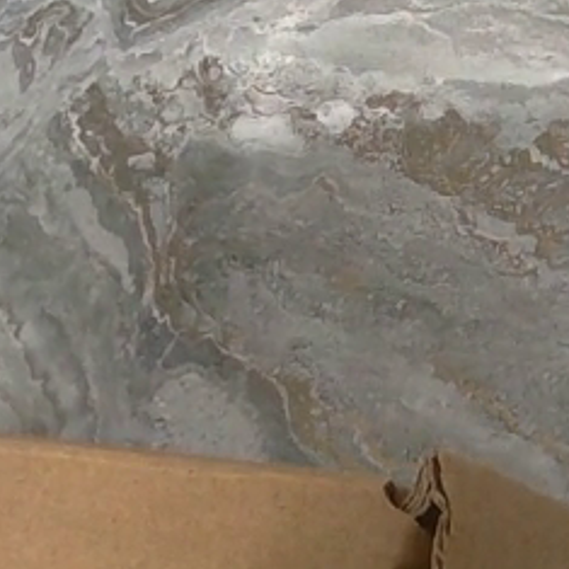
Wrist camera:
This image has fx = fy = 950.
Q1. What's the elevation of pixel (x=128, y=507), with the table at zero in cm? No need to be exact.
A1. 16 centimetres

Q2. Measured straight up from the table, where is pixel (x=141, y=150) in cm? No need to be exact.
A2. 0 centimetres

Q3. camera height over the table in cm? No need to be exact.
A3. 24 centimetres

